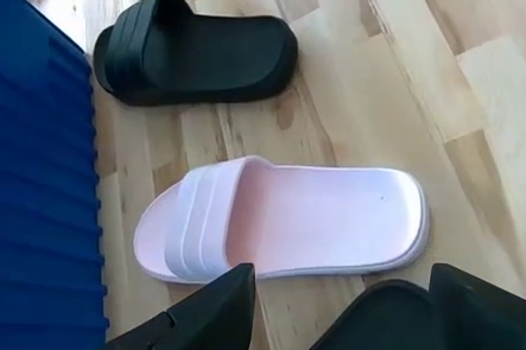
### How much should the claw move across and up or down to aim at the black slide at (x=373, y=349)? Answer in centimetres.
right 2.8 and down 11.7

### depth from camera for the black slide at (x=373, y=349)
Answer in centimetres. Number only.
25.8

